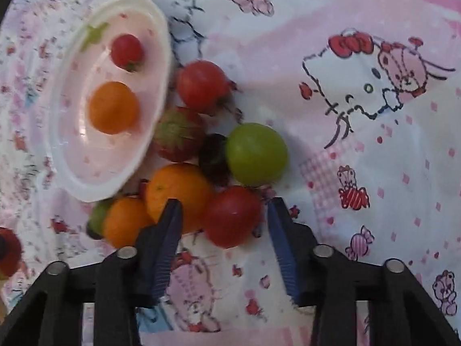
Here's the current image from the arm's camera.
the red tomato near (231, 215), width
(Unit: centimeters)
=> 2.7 cm
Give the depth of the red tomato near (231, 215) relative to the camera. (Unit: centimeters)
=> 12.5 cm
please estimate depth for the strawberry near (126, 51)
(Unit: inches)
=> 7.5 in
